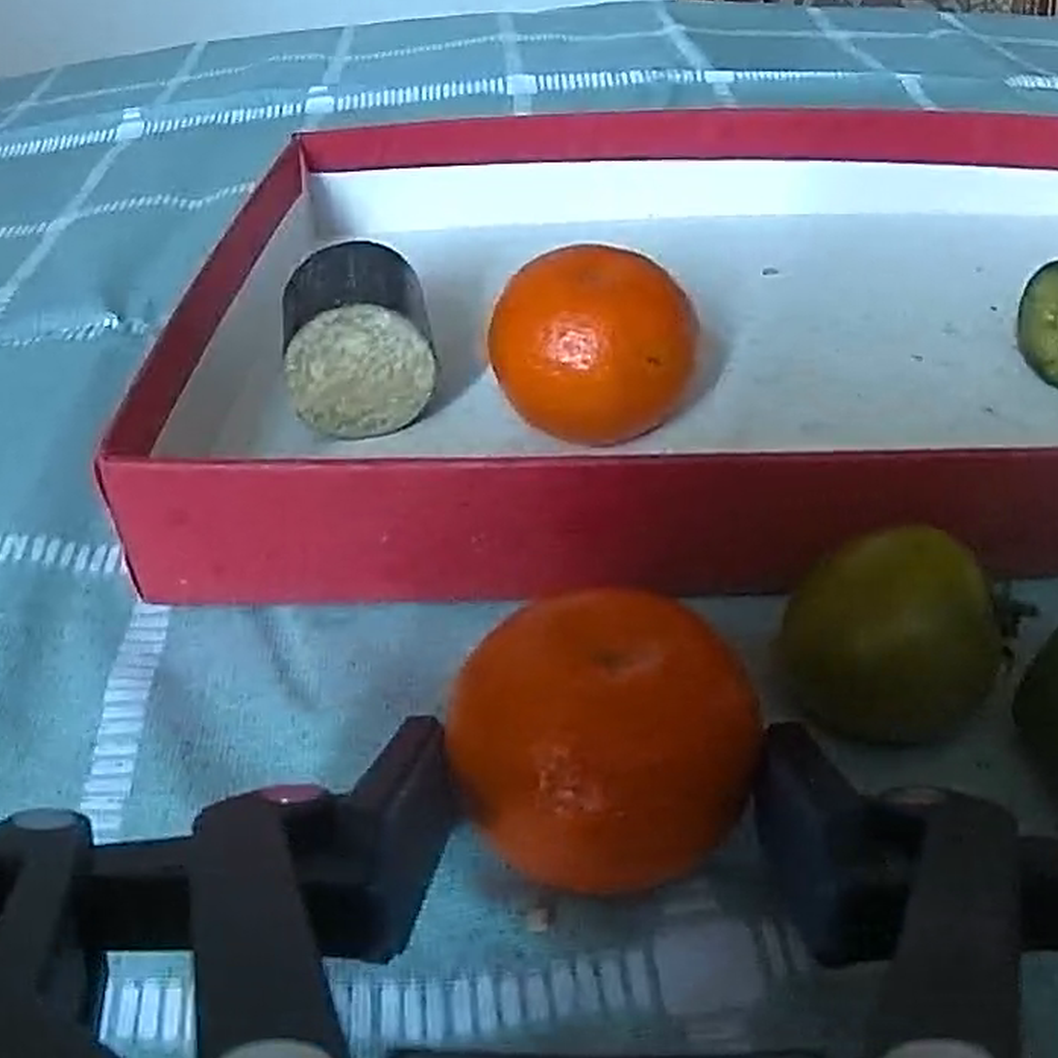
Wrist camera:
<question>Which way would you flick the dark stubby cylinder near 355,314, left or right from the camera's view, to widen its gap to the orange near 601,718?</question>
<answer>left</answer>
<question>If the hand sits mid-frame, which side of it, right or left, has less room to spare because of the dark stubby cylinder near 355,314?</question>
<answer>left</answer>
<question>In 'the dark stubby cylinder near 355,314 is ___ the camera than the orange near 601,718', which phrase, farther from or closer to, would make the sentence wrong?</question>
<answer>closer to</answer>
